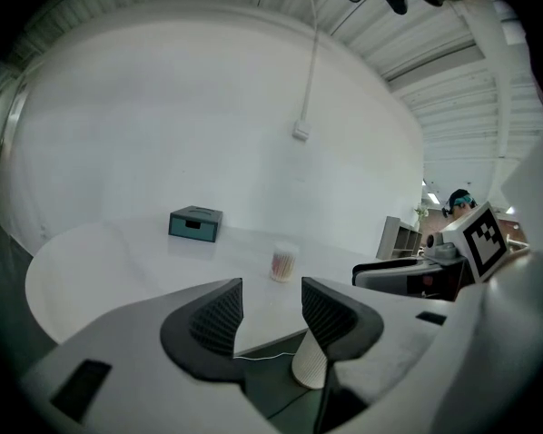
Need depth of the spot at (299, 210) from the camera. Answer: It's roughly 741 millimetres from the lens.
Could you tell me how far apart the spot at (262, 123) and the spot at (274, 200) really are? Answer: It comes to 398 millimetres.
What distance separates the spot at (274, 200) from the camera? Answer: The spot at (274, 200) sits about 693 millimetres away.
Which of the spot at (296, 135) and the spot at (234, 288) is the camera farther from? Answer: The spot at (296, 135) is further.
